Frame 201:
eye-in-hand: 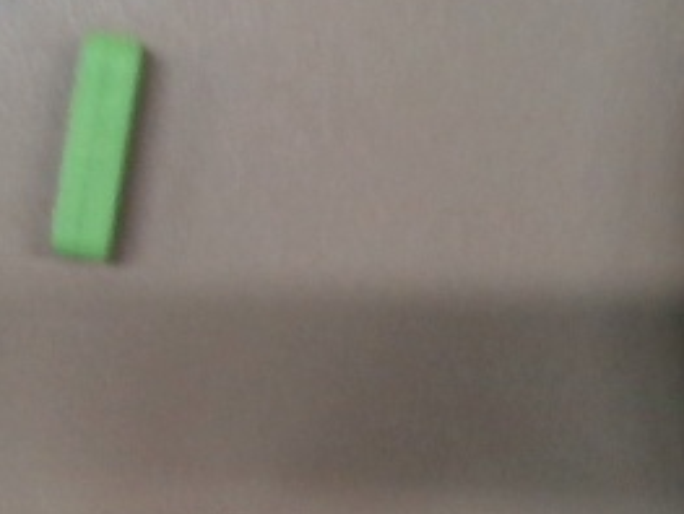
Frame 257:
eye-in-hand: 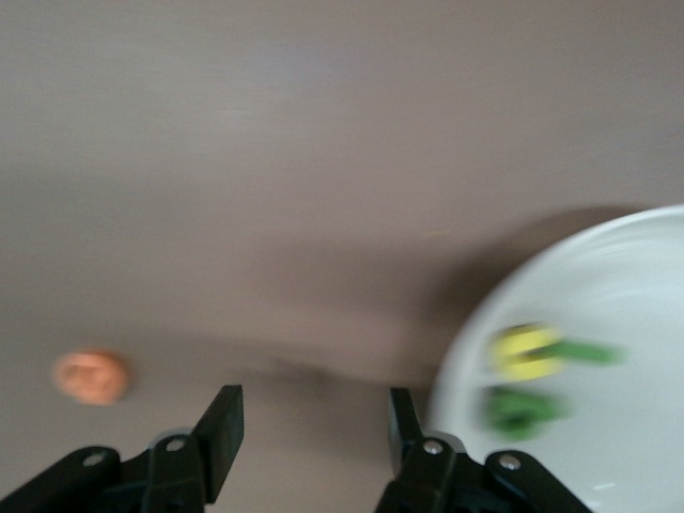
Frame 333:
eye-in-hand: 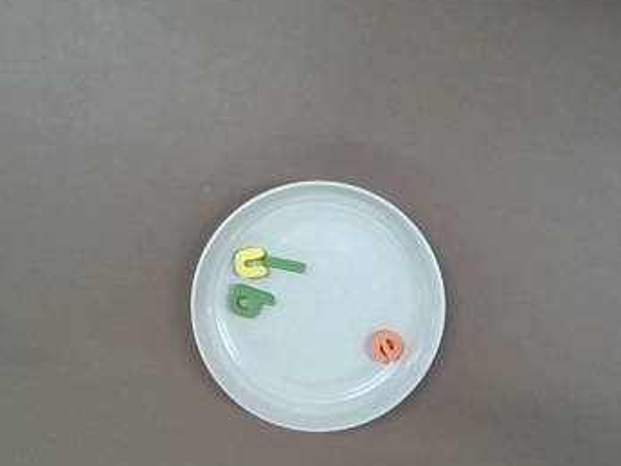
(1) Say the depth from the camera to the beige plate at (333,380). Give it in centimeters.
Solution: 56.0 cm
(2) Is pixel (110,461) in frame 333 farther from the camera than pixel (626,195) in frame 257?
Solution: Yes
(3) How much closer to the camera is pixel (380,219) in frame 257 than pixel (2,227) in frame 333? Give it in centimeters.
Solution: 38.0 cm
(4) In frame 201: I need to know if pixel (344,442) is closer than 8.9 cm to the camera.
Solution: No
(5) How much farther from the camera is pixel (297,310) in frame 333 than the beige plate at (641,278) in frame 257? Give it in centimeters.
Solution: 37.4 cm
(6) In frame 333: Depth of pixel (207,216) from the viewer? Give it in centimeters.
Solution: 56.4 cm
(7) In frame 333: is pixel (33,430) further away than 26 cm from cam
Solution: Yes
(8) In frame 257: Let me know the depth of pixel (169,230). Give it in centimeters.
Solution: 19.5 cm
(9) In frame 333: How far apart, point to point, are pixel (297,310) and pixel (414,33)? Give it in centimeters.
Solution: 23.5 cm
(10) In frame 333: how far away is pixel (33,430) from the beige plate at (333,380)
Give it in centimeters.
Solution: 25.9 cm
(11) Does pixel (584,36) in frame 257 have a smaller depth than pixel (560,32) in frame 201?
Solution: No
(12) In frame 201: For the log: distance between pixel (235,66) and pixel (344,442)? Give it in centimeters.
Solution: 5.9 cm
